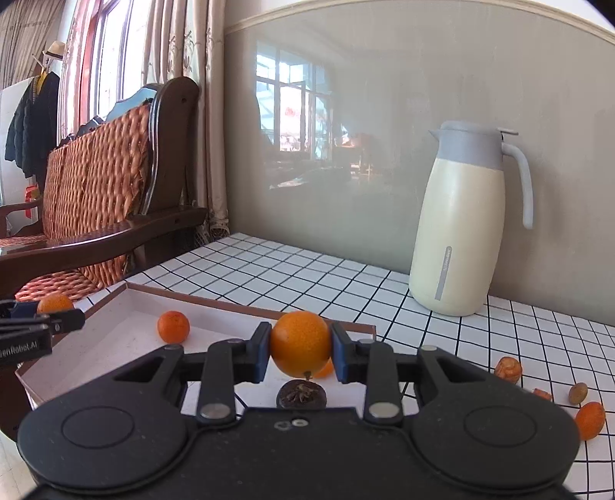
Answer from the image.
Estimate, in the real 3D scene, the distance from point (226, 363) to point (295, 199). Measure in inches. 23.1 inches
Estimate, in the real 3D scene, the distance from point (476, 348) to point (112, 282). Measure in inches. 33.5 inches
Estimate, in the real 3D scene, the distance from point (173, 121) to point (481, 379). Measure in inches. 28.9 inches
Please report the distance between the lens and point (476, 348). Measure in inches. 12.4 inches
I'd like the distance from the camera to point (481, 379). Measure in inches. 2.5 inches
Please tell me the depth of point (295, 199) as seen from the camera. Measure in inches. 25.3 inches
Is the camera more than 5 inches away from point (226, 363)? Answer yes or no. No
